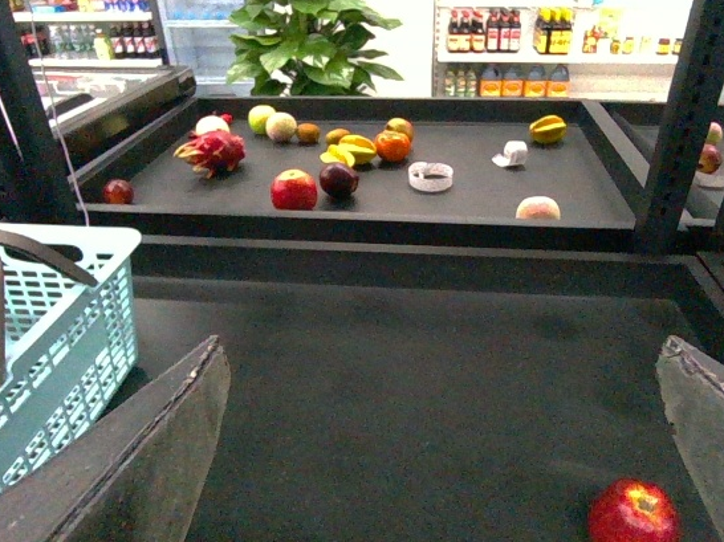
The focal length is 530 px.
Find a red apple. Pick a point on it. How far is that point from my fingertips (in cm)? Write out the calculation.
Where the fingertips would meet: at (429, 348), depth ≈ 10.0 cm
Red apple: at (631, 512), depth ≈ 45.0 cm
Ahead = object depth - fingertip depth = 45.0 - 10.0 = 35.0 cm
Right of the fingertips ≈ 20.2 cm
Down from the fingertips ≈ 22.0 cm
Straight-line distance = sqrt(ahead^2 + right^2 + down^2) = sqrt(35.0^2 + 20.2^2 + 22.0^2) = 46.0 cm
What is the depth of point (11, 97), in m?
0.812
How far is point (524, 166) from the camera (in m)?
1.208
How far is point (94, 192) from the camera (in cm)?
104.9
